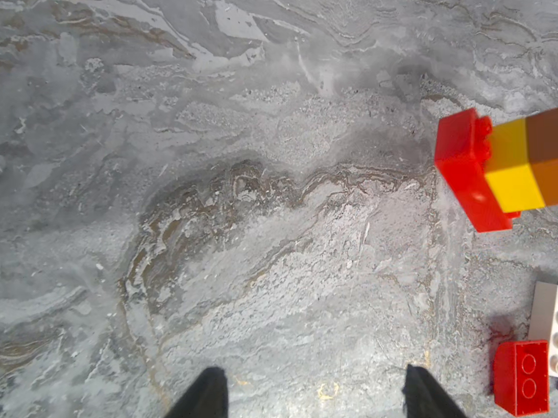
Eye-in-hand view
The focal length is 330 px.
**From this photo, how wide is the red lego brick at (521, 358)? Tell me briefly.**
The estimated width of the red lego brick at (521, 358) is 0.039 m.

